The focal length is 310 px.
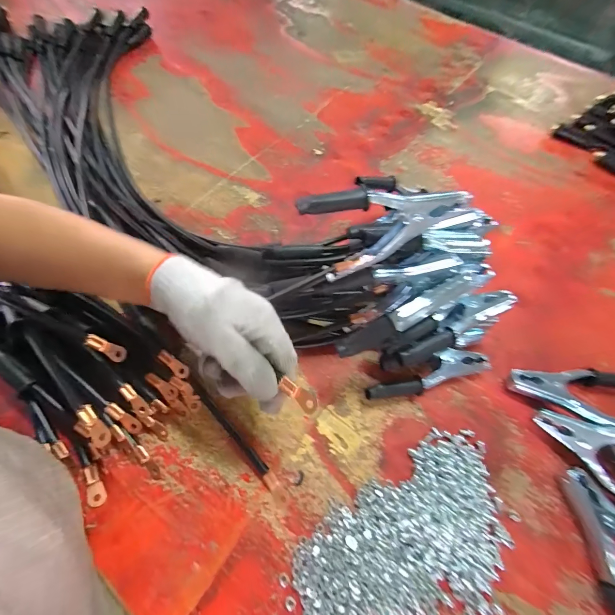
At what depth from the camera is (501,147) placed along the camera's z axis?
575 mm

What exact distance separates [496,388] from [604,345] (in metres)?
0.161

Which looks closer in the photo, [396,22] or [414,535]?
[414,535]

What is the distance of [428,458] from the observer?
315 millimetres

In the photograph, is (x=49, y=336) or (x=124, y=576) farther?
(x=49, y=336)

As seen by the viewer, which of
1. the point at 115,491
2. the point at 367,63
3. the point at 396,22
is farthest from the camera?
the point at 396,22

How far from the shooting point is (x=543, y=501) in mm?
309

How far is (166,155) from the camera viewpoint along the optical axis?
51.5cm

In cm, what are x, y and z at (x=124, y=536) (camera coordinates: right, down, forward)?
(-16.5, 20.7, 27.7)

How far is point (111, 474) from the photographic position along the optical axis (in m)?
0.302

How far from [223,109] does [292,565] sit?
687 millimetres

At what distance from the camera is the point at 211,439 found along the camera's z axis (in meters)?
0.324

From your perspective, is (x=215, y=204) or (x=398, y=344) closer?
(x=398, y=344)

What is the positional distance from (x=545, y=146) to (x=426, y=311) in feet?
1.787

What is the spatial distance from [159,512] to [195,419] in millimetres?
86

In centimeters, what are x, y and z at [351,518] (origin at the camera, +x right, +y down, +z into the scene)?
(4.2, 19.9, 29.0)

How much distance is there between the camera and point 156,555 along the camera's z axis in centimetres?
27.4

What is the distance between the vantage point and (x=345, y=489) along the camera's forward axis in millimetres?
306

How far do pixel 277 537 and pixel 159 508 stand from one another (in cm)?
11.7

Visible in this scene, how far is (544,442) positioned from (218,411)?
35.3cm

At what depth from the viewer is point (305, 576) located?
27.1 centimetres

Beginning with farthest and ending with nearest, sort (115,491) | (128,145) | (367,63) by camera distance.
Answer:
(367,63) → (128,145) → (115,491)

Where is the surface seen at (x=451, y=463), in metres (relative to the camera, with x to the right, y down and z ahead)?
(0.145, 0.158, 0.310)
